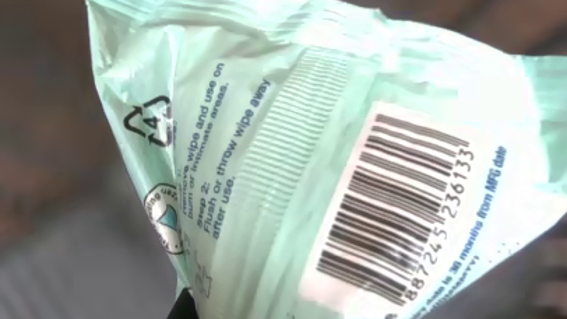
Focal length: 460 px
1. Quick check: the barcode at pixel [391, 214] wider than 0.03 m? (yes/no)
no
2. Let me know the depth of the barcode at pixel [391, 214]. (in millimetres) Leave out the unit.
65
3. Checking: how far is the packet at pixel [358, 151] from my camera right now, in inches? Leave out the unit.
2.8
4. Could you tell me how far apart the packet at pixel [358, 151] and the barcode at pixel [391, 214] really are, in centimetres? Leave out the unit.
1.1
